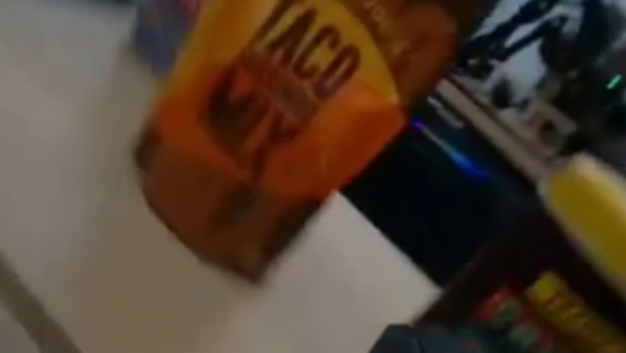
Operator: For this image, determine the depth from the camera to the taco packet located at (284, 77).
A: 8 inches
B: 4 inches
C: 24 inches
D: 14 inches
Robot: A: 8 inches
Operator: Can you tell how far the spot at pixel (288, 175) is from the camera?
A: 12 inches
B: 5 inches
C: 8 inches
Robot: C: 8 inches
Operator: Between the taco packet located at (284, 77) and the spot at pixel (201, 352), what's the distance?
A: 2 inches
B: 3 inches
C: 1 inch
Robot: B: 3 inches
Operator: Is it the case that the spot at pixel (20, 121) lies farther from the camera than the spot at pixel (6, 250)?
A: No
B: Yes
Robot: B: Yes
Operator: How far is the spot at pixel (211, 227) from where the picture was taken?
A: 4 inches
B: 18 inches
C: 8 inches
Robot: C: 8 inches
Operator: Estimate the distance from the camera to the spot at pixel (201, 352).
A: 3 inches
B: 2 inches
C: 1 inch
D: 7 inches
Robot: D: 7 inches
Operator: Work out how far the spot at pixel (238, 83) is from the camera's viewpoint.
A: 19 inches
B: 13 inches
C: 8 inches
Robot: C: 8 inches
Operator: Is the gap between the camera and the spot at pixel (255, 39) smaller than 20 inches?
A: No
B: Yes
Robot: B: Yes
